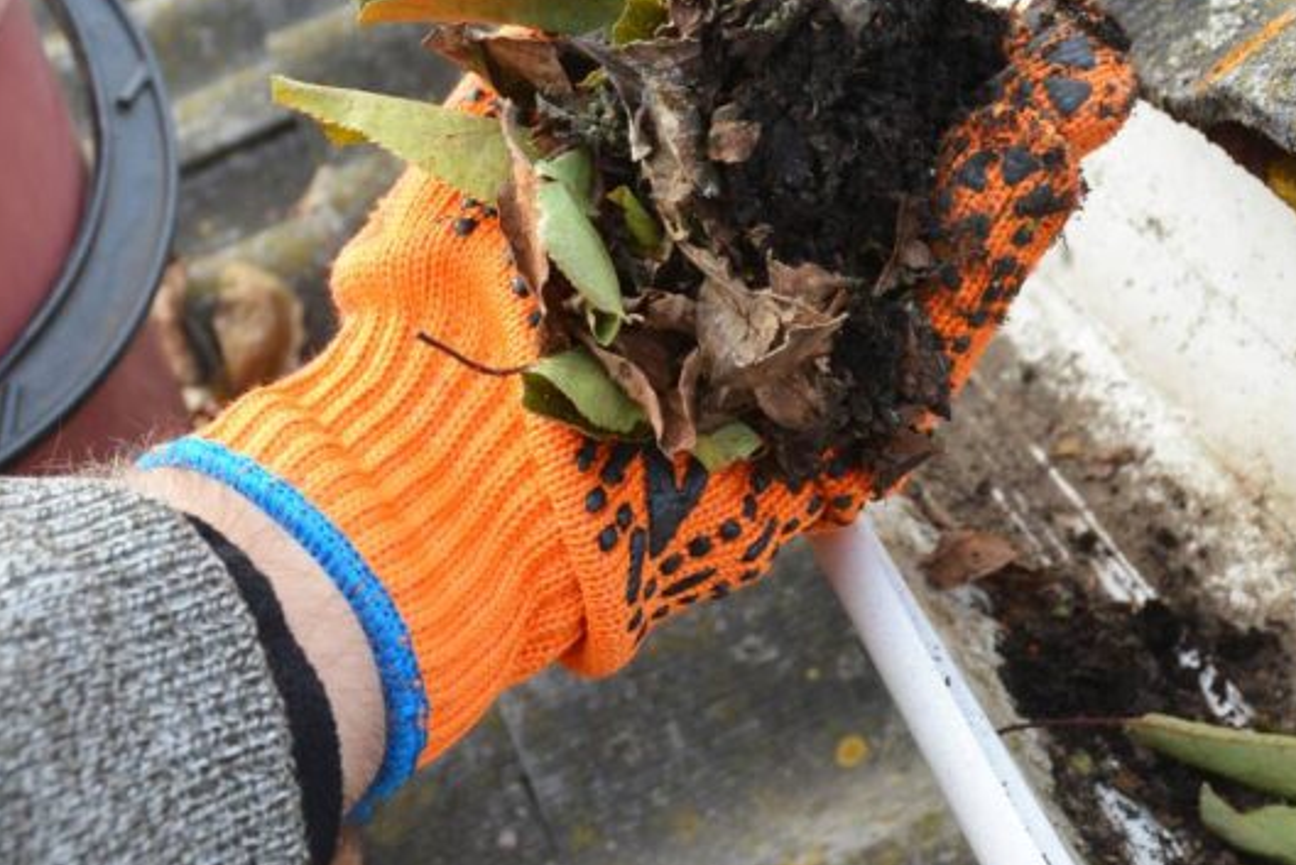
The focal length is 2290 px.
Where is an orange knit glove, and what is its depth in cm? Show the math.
Pixel: (540, 491)
Endpoints: (329, 567), (1135, 84)
Apparent size = sqrt((1135 - 329)^2 + (567 - 84)^2) = 940 px
Real size: about 19.7 cm
Depth = focal length * real size / apparent size = 2290 * 19.7 / 940 = 48.0 cm
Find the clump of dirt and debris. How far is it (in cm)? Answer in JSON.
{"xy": [721, 153], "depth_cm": 44.0}
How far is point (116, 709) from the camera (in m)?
0.402
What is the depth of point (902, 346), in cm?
47.1
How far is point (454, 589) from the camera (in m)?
0.476
